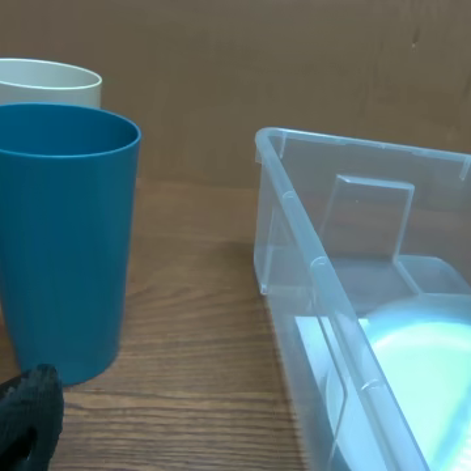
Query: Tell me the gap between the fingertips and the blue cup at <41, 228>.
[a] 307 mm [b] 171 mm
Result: [b]
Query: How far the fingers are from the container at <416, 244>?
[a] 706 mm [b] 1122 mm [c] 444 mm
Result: [c]
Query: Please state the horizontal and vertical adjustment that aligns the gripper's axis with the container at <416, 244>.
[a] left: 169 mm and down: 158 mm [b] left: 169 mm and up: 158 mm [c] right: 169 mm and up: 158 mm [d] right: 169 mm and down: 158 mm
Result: [d]
